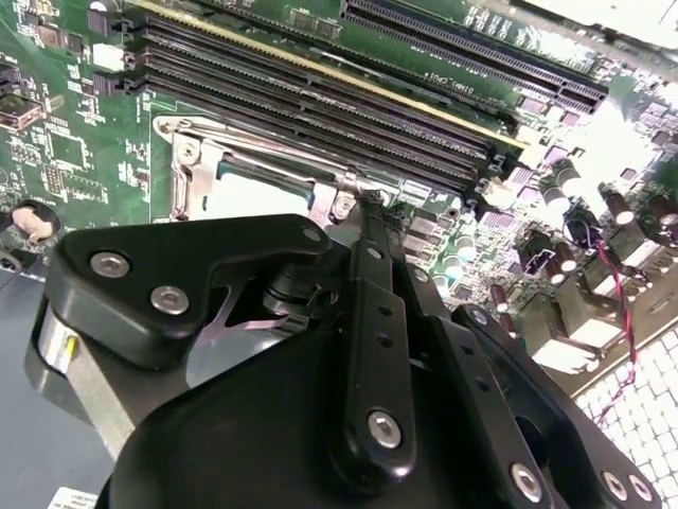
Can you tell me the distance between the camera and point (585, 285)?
184 mm

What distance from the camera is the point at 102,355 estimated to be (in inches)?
2.74

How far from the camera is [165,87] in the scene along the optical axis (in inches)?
6.23

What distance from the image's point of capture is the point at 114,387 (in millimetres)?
66

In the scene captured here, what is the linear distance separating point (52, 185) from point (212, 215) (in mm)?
83

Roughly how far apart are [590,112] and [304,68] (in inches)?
3.83

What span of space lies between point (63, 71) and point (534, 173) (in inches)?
7.48

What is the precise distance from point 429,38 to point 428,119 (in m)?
0.028

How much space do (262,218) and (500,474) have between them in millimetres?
78

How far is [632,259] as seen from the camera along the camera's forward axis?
165mm

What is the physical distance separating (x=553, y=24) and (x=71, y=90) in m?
0.178

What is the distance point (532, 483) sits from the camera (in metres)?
0.064

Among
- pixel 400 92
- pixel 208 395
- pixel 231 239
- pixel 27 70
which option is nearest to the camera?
pixel 208 395

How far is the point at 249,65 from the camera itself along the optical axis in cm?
14.9

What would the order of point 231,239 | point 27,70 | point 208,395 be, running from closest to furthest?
point 208,395
point 231,239
point 27,70

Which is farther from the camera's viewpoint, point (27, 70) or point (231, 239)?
point (27, 70)

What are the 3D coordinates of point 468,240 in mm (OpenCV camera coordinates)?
(58, -5, 186)

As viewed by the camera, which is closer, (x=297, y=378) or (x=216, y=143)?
(x=297, y=378)

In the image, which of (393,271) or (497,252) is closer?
(393,271)

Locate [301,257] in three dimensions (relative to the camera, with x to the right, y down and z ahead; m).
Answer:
(-0.009, 0.001, 0.107)

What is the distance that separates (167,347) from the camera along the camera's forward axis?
69 mm

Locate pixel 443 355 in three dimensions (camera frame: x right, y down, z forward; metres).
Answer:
(0.022, 0.022, 0.088)

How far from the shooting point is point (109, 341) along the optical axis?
2.74 inches
